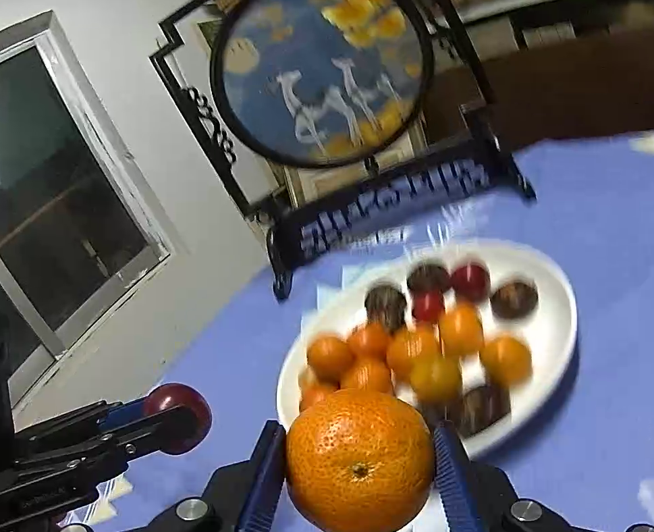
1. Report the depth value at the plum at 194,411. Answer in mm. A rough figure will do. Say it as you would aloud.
two hundred seven millimetres
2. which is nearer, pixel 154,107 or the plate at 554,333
the plate at 554,333
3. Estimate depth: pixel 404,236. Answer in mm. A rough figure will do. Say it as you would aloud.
five hundred eighty-six millimetres
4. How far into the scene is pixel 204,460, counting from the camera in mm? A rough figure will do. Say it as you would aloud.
three hundred sixty-five millimetres
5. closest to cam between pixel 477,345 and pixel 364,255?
pixel 477,345
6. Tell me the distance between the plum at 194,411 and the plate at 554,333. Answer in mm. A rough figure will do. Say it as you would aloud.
two hundred forty-seven millimetres
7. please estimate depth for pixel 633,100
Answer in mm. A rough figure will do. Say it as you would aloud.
eight hundred seventy-one millimetres
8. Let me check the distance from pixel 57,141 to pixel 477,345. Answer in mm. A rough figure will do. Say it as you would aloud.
one thousand five hundred fifty millimetres
